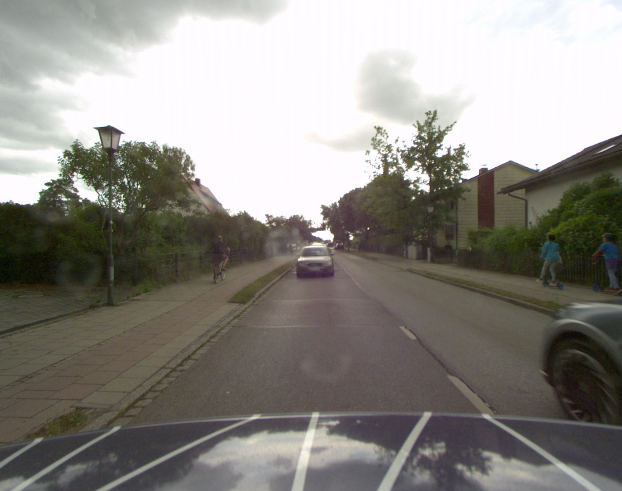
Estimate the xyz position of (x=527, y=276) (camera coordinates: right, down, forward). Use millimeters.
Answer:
(8289, 1175, 12467)

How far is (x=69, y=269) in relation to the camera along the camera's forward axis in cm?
1087

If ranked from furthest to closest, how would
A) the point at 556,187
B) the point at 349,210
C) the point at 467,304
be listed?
the point at 349,210 > the point at 556,187 > the point at 467,304

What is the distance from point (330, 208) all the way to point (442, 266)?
51.8 meters

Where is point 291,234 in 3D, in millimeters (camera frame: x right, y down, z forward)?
(-2405, -1450, 42221)

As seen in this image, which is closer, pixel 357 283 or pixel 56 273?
pixel 56 273

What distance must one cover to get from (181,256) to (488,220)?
26.8m

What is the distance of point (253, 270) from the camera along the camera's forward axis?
62.6ft

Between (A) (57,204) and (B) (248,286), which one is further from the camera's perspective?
(A) (57,204)

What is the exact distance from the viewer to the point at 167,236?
1489 centimetres

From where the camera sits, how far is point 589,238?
385 inches

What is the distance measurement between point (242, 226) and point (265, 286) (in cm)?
1156

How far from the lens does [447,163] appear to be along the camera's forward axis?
91.5 ft

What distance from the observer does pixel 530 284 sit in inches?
438

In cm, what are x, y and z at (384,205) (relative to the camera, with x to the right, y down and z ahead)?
(644, -345, 2878)

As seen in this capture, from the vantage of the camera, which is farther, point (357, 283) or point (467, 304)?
point (357, 283)

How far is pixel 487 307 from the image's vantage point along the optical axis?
8172 millimetres

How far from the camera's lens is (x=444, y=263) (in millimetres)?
23300

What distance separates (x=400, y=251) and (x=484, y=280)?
68.7 ft

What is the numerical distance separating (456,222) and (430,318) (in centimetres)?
2629

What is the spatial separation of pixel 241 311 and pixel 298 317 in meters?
1.63

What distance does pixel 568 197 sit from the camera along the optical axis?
12513mm

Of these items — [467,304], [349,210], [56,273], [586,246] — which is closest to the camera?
[467,304]
